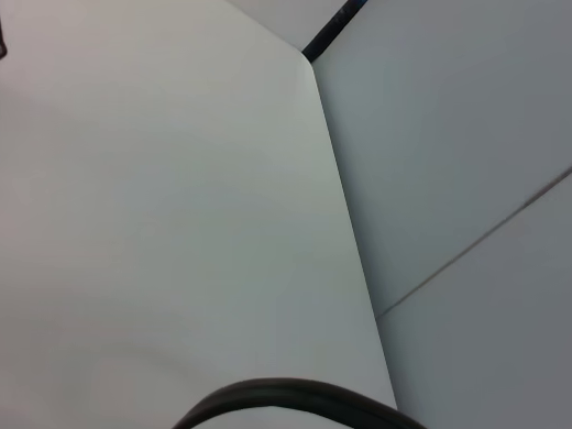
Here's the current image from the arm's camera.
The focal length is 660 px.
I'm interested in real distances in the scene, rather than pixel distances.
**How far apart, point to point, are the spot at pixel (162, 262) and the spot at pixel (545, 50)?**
about 34.7 centimeters

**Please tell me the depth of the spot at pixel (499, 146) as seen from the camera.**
about 53.6 centimeters

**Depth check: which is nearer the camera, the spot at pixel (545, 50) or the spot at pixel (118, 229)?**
the spot at pixel (118, 229)

